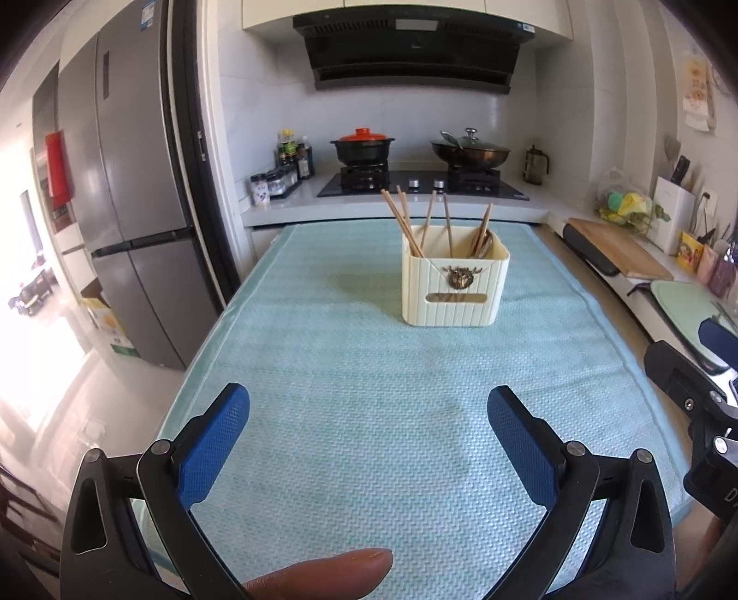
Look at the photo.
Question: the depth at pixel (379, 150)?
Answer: 94.0 centimetres

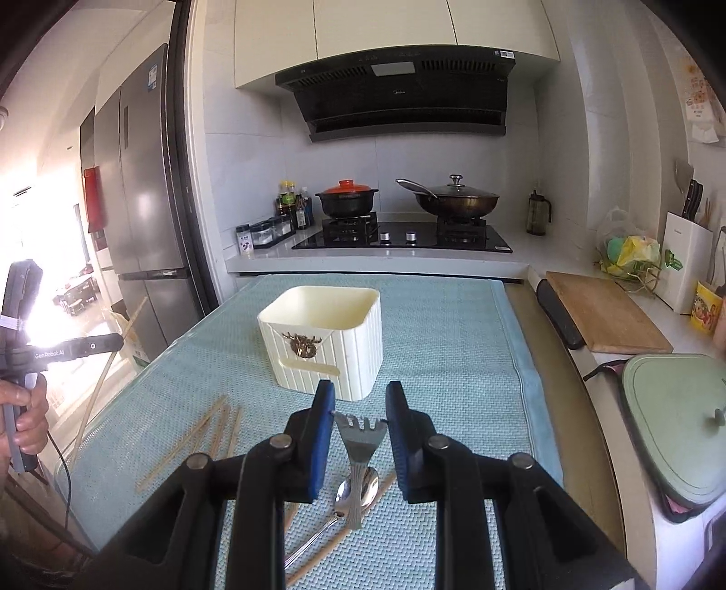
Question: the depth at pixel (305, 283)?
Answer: 80.1 centimetres

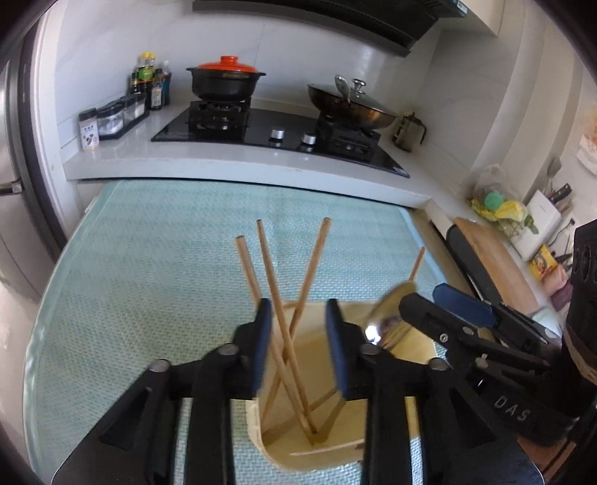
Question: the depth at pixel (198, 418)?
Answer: 4.6 centimetres

